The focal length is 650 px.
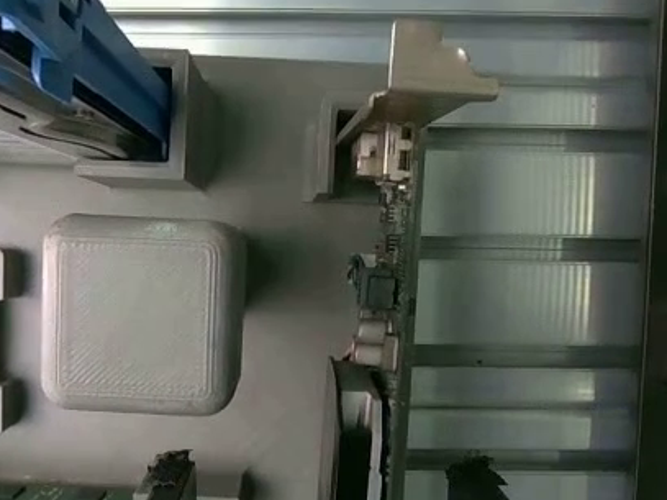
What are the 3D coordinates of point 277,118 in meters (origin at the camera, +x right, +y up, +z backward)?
(-0.020, 0.046, -0.228)

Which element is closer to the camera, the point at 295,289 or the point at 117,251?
the point at 117,251

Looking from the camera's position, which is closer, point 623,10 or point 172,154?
point 172,154

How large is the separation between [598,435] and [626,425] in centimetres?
1.1

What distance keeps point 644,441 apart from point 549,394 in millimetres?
35

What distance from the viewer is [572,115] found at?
0.239m

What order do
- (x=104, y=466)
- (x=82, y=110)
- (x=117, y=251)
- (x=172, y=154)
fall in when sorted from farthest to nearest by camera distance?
1. (x=104, y=466)
2. (x=172, y=154)
3. (x=82, y=110)
4. (x=117, y=251)

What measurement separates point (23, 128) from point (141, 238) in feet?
0.217

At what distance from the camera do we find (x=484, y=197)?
239mm

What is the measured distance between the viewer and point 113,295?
3.50 inches

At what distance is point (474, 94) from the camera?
11.4cm

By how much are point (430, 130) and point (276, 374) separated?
10.4 centimetres

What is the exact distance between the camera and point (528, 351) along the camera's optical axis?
0.240m

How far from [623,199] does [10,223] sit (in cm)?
21.9

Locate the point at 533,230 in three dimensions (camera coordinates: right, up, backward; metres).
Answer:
(0.072, 0.007, -0.240)

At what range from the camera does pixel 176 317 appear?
89 mm

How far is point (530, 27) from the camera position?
23.8 centimetres

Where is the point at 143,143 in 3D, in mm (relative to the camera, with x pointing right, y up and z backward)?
(-53, 30, -179)

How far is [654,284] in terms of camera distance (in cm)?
22.9

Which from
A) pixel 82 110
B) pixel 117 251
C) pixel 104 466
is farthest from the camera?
pixel 104 466

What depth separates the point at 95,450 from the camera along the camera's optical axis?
0.225 meters

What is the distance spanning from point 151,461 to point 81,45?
0.162 m
